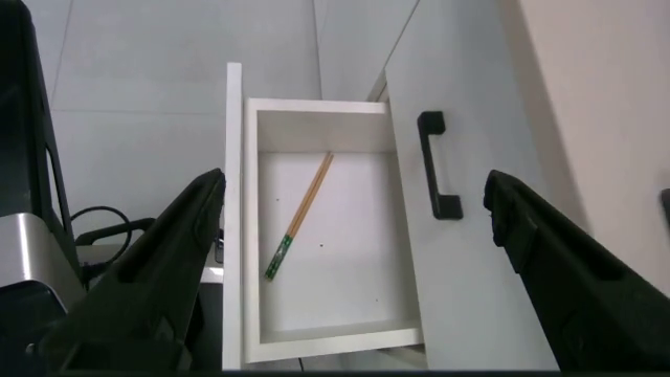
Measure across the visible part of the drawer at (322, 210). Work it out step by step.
Actual span ≈ 32.1 cm
Edge pixels: (322, 102), (322, 354)
Apparent span = 354 − 102 = 252 px
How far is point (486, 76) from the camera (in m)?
0.253
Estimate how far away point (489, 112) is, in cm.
25.2
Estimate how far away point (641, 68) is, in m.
0.191
